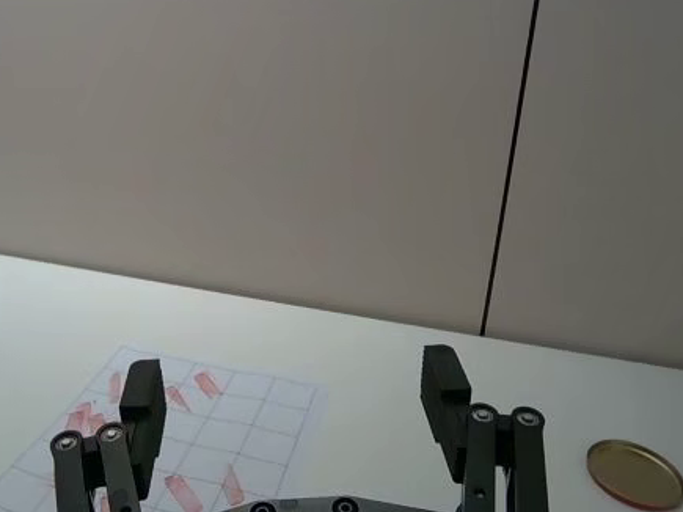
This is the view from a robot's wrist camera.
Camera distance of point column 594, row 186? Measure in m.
0.58 m
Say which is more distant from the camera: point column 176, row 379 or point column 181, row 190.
point column 181, row 190
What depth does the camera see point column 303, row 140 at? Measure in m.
0.61 m
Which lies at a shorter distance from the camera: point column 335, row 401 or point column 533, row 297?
point column 335, row 401
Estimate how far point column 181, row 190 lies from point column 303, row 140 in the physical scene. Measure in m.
0.15 m
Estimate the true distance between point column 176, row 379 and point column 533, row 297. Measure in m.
0.36 m
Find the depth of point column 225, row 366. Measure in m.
0.58 m
